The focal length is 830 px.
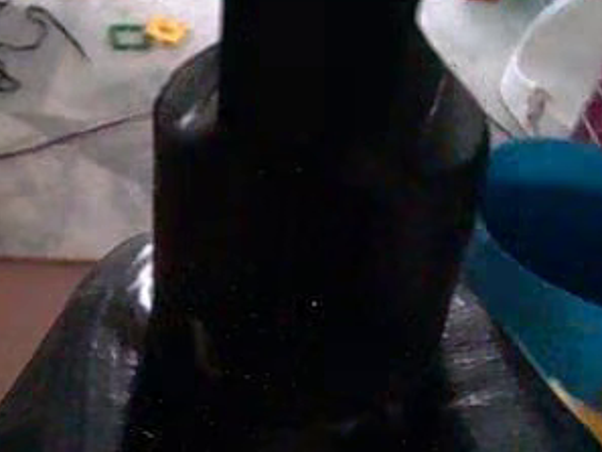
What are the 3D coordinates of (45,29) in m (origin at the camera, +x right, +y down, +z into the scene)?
(-0.435, -0.336, 1.373)

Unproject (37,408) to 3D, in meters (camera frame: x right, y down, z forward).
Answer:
(-0.020, 0.014, 0.062)

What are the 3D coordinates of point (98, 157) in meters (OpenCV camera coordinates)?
(-0.292, -0.099, 1.170)

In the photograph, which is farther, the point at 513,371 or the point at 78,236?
the point at 78,236

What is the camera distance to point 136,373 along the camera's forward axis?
6.7cm

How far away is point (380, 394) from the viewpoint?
0.07m

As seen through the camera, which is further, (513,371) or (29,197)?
(29,197)

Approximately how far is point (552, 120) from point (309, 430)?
133.3cm

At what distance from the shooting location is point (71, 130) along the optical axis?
1.20m

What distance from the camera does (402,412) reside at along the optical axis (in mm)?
68

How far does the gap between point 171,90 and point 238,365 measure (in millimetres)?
22

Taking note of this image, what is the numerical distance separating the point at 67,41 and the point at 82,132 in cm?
24.4

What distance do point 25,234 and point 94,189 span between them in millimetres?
123

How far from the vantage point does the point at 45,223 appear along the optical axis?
3.473ft

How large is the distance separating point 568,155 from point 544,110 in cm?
40.1

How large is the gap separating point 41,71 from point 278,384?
1.32 metres

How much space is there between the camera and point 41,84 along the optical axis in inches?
49.75

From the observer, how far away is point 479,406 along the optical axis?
2.60 inches

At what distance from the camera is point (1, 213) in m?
1.06

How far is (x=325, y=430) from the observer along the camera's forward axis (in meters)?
0.07
